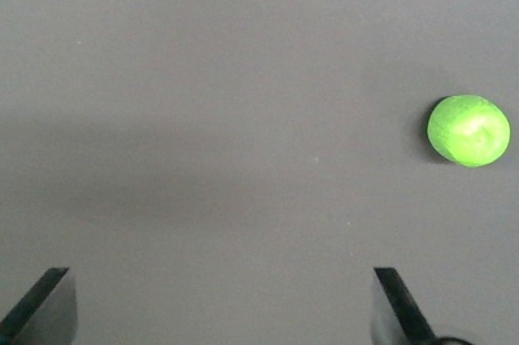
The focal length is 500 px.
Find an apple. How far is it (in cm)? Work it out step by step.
Pixel: (467, 129)
Edges: (431, 111), (506, 149)
Span in pixels = √((506 - 431)² + (149 - 111)²) = 84 px
Physical span ≈ 8.0 cm
Depth = focal length · physical span / span in pixels = 500 · 8.0 / 84 = 47.6 cm
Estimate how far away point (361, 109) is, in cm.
55.0
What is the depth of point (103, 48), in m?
0.545
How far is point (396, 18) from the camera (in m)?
0.529
